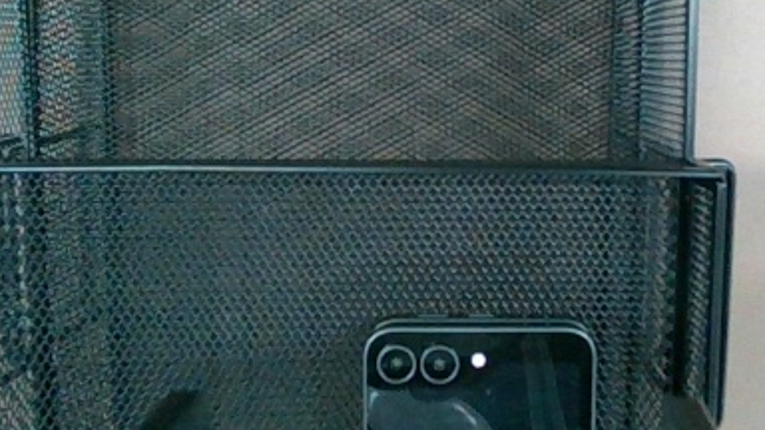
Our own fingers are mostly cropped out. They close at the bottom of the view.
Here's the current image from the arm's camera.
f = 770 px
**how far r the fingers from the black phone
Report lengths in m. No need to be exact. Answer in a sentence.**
Distance from the claw tips to the black phone is estimated at 0.08 m.

